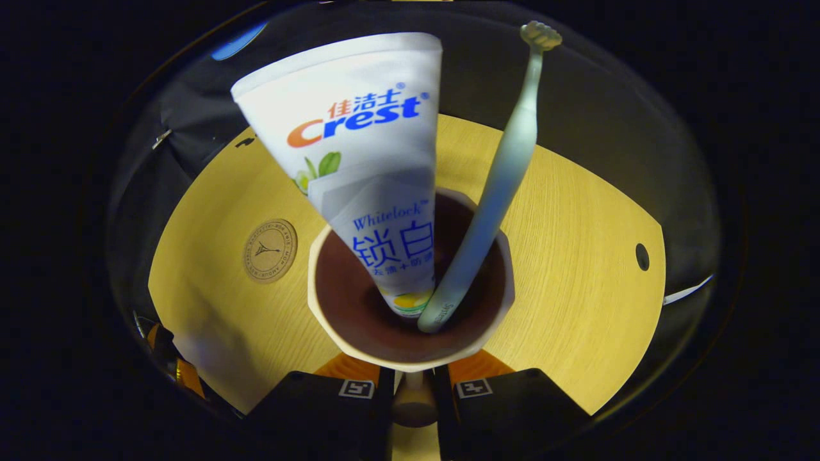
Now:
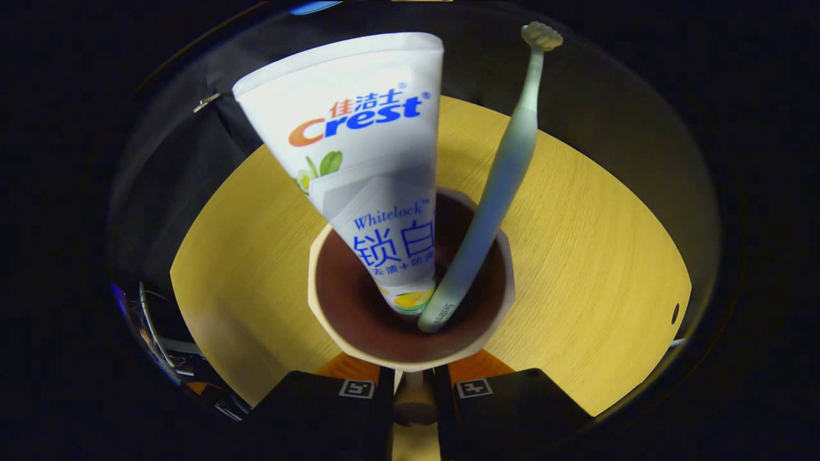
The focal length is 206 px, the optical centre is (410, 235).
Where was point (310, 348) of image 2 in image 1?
hidden
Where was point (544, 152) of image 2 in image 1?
hidden
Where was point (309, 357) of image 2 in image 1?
hidden
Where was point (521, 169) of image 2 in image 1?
on the gripper
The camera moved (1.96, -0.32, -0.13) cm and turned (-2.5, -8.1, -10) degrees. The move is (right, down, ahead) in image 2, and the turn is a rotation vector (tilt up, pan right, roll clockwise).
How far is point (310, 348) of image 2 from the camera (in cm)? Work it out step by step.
In image 1: hidden, so can't triangulate
Depth by eye ~ 17.6 cm
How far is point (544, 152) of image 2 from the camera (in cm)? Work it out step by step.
In image 1: hidden, so can't triangulate
Depth by eye ~ 23.9 cm
